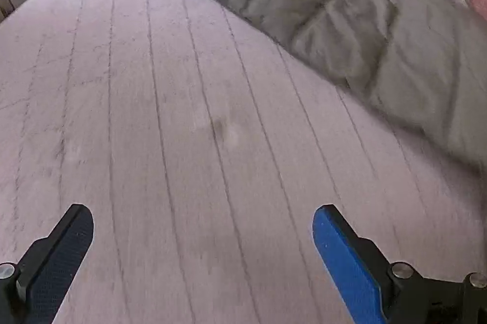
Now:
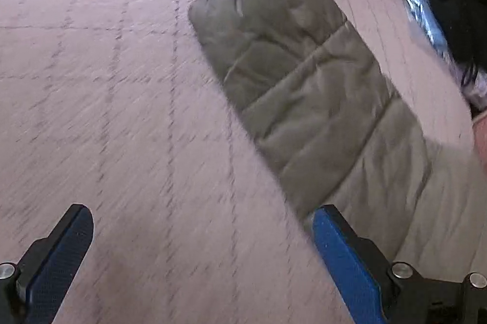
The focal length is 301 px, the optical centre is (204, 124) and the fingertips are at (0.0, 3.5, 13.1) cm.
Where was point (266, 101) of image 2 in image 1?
out of view
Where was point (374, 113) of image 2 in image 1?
out of view
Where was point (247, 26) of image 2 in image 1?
out of view
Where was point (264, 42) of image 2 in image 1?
out of view
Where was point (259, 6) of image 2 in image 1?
out of view
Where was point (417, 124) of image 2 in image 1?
out of view
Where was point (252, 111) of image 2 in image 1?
[233, 0]
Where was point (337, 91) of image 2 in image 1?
out of view
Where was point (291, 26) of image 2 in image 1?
out of view
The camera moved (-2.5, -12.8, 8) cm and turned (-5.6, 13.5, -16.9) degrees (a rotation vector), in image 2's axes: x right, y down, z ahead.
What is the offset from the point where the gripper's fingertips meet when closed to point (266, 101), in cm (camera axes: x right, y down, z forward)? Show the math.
Same point in image 1: out of view, so can't triangulate
Estimated depth: about 17.0 cm
Right of the camera = (x - centre x) * depth / focal length = (266 - 204) * 17.0 / 301 = 3.5 cm
Down from the camera = (y - centre y) * depth / focal length = (101 - 124) * 17.0 / 301 = -1.3 cm
Offset = (right, down, depth) - fingertips = (3.5, -1.3, 17.0) - (0.0, 3.5, 13.1) = (3.5, -4.8, 3.9) cm
Between the fingers? no
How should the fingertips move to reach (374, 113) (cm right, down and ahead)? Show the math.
Same point in image 1: out of view, so can't triangulate
Estimated depth: about 19.9 cm
Right of the camera: about 12.8 cm
Down from the camera: about -0.8 cm
Offset = (right, down, depth) - fingertips = (12.8, -0.8, 19.9) - (0.0, 3.5, 13.1) = (12.8, -4.3, 6.8) cm
Between the fingers? no
